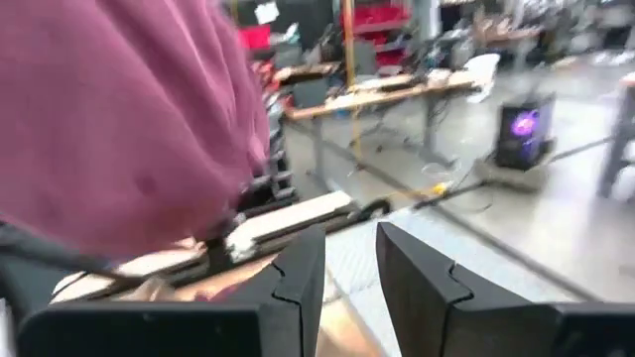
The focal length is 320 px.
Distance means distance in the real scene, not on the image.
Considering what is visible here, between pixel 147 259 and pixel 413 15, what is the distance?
5587 mm

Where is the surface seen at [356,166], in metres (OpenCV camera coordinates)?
(0.388, -0.142, 3.272)

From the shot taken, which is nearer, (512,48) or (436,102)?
(436,102)

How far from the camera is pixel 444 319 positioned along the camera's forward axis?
0.060m

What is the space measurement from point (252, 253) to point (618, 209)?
253.2 centimetres

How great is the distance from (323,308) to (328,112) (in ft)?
6.367

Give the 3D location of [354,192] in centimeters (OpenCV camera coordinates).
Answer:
(30.7, 11.0, 273.4)

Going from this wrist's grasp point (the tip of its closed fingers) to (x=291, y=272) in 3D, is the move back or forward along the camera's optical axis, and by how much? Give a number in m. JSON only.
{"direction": "back", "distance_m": 0.041}

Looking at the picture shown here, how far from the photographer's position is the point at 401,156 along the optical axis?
3.372 meters

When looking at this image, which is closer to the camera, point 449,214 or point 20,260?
point 20,260

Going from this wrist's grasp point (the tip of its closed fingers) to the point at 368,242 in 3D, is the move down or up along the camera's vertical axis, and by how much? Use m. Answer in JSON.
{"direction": "down", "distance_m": 0.087}

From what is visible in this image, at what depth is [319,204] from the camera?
36.26 inches

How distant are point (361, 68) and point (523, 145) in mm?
1803

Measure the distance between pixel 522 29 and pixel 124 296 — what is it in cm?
639.6

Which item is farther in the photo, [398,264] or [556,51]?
[556,51]

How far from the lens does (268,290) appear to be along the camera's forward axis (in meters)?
0.061

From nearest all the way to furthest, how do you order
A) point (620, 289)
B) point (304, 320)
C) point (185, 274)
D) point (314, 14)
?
1. point (304, 320)
2. point (185, 274)
3. point (620, 289)
4. point (314, 14)

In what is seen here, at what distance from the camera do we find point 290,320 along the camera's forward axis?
0.046 m

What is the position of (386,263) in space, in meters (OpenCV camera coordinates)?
(0.020, 0.024, 0.093)

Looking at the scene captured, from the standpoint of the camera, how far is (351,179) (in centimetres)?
298.9

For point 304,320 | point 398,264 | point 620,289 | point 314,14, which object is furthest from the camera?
point 314,14

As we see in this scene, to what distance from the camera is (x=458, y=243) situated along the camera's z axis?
1.659ft

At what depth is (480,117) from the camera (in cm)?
406.6

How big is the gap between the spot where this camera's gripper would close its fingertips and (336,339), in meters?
0.490

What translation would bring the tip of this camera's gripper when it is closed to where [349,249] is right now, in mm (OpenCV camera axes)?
(40, 96, 417)

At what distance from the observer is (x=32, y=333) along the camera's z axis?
0.035 metres

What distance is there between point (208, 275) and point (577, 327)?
74.2cm
